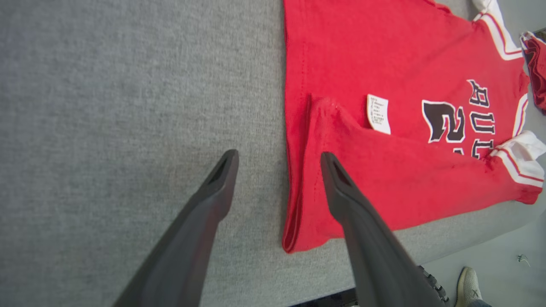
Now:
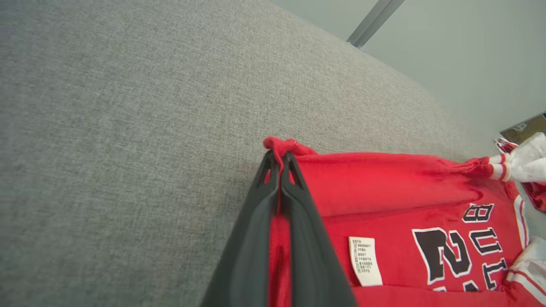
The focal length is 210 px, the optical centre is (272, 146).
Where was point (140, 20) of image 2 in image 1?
out of view
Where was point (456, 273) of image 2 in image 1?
[449, 140]
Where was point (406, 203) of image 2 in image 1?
[420, 71]
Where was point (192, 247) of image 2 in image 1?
[231, 84]
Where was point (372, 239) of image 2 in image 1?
[386, 101]
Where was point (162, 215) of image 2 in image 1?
[201, 53]
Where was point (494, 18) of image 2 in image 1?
out of view
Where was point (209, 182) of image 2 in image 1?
[239, 26]
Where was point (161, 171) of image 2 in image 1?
[191, 10]
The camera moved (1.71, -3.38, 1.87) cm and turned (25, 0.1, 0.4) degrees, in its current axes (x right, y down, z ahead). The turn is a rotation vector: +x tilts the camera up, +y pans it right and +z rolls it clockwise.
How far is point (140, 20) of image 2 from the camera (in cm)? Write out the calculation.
Match in image 1: out of view, so can't triangulate
Depth by eye ≈ 15.9 cm
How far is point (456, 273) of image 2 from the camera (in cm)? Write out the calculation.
Match in image 1: (449, 140)
Lens distortion: too large to triangulate
Depth by eye ≈ 17.4 cm
